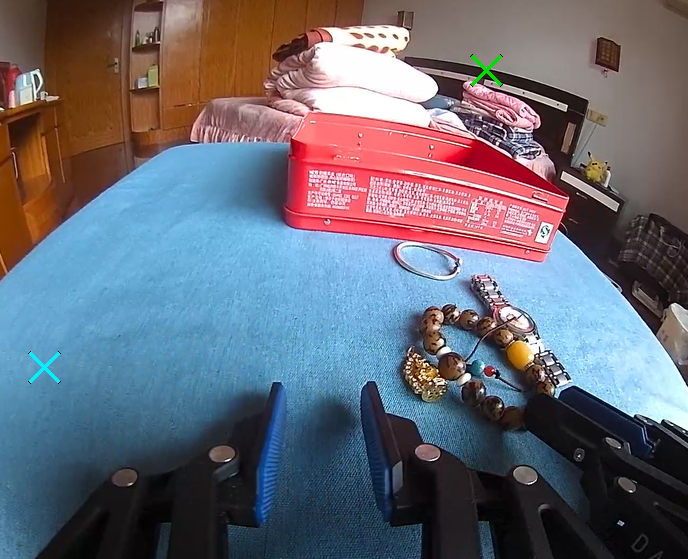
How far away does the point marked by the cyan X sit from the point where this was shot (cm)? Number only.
10.9
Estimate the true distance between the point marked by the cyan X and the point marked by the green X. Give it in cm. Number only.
318.4
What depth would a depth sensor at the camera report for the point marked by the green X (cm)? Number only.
224.8
